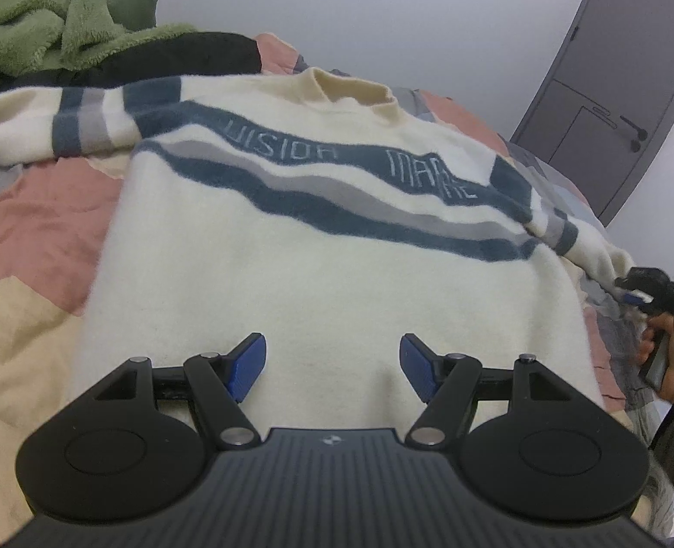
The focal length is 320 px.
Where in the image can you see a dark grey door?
[602,122]

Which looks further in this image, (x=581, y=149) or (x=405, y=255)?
(x=581, y=149)

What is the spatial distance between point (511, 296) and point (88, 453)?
32.4 centimetres

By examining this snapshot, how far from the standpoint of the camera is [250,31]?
1.298 m

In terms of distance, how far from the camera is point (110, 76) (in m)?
0.339

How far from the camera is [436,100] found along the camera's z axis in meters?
0.673

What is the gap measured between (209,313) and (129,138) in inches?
9.72

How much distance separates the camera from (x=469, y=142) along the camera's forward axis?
20.54 inches

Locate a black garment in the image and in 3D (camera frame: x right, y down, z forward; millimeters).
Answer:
(183,58), at (-271, -378, 424)

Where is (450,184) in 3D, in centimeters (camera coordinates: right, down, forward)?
(15.0, -11.8, 39.6)

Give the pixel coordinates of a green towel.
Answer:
(53, 32)

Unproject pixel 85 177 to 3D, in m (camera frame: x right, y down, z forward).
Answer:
(-0.258, -0.097, 0.245)

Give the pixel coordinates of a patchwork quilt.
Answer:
[45, 218]

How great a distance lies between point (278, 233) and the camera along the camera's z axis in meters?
0.239

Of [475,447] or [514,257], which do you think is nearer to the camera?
[475,447]

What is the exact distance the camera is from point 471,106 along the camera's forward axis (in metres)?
1.566

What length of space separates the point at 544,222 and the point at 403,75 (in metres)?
1.446

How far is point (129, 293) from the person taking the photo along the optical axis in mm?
155

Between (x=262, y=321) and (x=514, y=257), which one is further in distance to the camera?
(x=514, y=257)

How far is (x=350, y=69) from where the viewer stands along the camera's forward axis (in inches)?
58.00

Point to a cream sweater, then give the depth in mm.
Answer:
(316, 270), 234 mm

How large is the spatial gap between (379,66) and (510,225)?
4.912 feet
